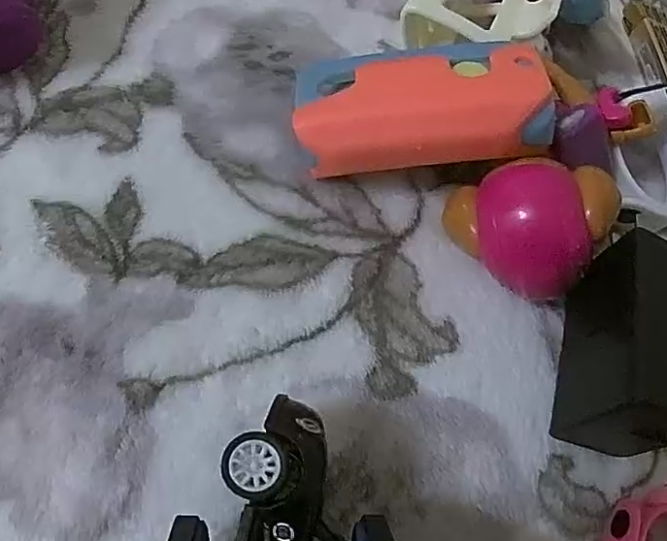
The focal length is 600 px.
the surface at (605, 385) vs the surface at (237, 210), which is further away
The surface at (237, 210)
Work out how far the surface at (109, 204) is from the surface at (368, 167).
Roughly 7.2 cm
Could you estimate how far the surface at (135, 52) is from the camera?
Roughly 18.1 cm
How far is the surface at (237, 210) located from the surface at (135, 52)?
Roughly 7.0 cm
Camera distance of the surface at (368, 167)?
Roughly 16.2 cm
